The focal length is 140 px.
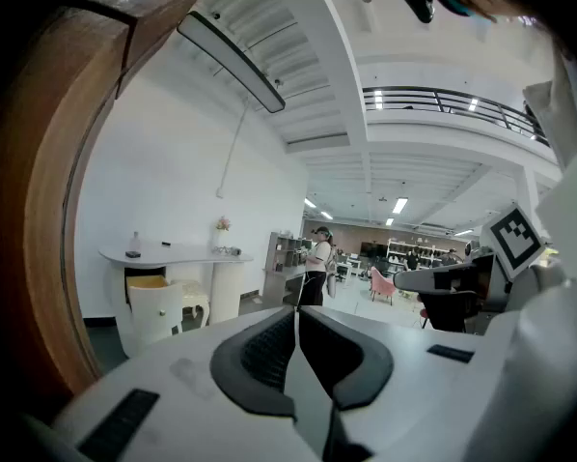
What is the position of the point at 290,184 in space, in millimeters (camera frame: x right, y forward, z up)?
(42, 2601, 856)

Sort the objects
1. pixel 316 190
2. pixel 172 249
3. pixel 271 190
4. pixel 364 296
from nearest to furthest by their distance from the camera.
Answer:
pixel 172 249 → pixel 271 190 → pixel 364 296 → pixel 316 190

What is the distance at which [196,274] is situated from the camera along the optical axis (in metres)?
1.313

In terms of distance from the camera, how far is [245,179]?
5.709 ft

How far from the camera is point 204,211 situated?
4.421 feet

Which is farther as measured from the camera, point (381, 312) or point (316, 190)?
point (316, 190)

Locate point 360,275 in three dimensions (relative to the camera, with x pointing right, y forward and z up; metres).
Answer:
(2.297, 4.256, -1.431)

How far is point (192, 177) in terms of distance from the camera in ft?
3.916

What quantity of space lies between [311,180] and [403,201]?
225.6cm

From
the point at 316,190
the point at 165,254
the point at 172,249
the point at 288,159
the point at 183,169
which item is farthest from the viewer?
the point at 316,190

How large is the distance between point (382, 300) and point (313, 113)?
435.2cm

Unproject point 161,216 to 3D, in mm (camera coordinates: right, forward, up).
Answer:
(-1068, 1011, 134)

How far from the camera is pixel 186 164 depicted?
1.125 m

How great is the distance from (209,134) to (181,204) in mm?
760

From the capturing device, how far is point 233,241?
1.711m

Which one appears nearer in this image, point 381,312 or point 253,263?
point 253,263

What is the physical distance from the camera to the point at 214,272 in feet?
3.851

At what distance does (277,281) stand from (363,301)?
7.984 ft

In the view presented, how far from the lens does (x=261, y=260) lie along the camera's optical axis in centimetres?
219.8

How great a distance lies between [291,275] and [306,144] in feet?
6.878

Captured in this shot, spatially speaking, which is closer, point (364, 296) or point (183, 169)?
point (183, 169)

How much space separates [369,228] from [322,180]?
7.441 ft

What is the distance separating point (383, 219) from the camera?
4.166m
